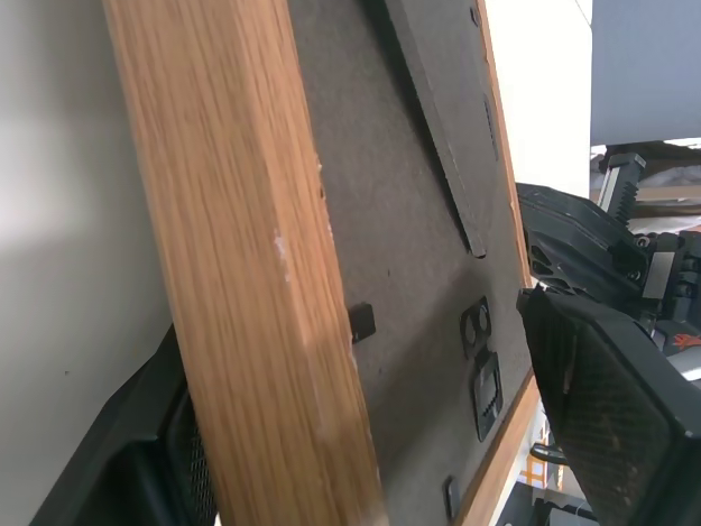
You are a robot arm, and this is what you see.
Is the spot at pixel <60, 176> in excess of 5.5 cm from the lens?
Yes
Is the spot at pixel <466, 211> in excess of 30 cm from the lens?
No
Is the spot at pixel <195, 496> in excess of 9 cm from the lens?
No
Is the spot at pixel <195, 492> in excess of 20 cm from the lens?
No
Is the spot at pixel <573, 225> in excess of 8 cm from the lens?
Yes
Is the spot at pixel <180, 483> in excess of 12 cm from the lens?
No
